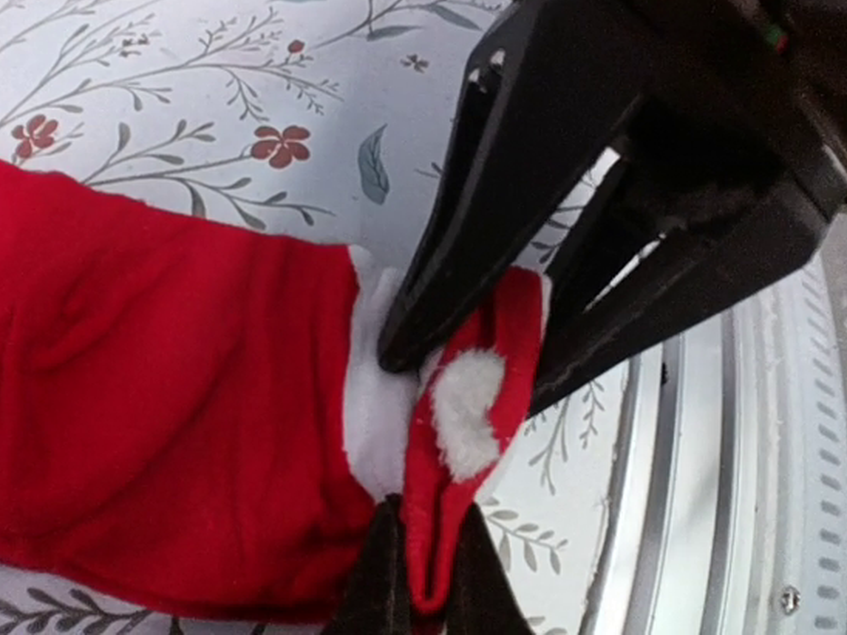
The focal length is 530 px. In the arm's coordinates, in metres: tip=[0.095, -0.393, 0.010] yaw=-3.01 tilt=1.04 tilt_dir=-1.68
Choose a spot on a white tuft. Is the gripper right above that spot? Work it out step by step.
White tuft: at (466, 410)
Going straight down, the gripper lands at: (408, 525)
Error right in the picture ≈ -0.002 m
Error up in the picture ≈ 0.017 m
Picture right, in the arm's axes = (cos(yaw), sin(yaw)) = (cos(-3.01), sin(-3.01)) = (-0.991, -0.131)
Picture up, in the arm's axes = (-sin(yaw), cos(yaw)) = (0.131, -0.991)
Move = error right × picture right + error up × picture up = -0.002 × (-0.991, -0.131) + 0.017 × (0.131, -0.991) = (0.004, -0.017) m
Goal = tip + move = (0.095, -0.393) + (0.004, -0.017) = (0.099, -0.410) m
Distance to move = √(0.004² + (-0.017)²) = 0.017 m
Lined up (within 0.02 m)? 0.017 < 0.02, so yes
